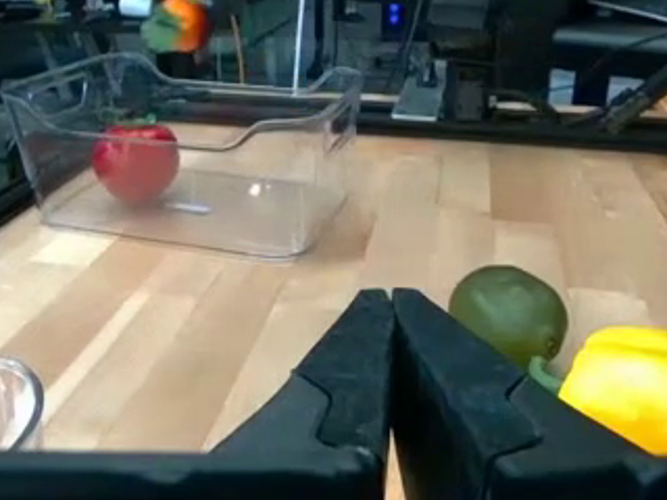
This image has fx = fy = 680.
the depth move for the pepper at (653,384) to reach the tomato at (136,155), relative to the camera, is farther
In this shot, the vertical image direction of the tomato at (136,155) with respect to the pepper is up.
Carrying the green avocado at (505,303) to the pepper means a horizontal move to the right in the frame.
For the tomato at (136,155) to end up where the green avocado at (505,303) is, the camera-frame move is 23 cm to the right, 9 cm down and 12 cm back.
